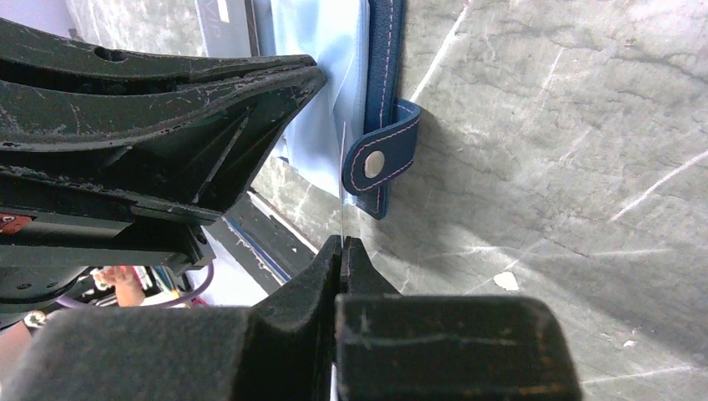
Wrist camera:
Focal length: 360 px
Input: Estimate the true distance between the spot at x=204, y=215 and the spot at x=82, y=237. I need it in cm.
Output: Roughly 4.8 centimetres.
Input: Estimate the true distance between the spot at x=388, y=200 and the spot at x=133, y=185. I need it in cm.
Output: Roughly 10.7 centimetres.
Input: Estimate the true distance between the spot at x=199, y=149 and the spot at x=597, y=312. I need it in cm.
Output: Roughly 16.0 centimetres.
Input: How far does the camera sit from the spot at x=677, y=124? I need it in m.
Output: It's about 0.089 metres away.
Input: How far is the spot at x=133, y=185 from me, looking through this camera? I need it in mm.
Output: Maybe 123 millimetres.
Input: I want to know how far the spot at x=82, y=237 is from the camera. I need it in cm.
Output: The depth is 11.4 centimetres.
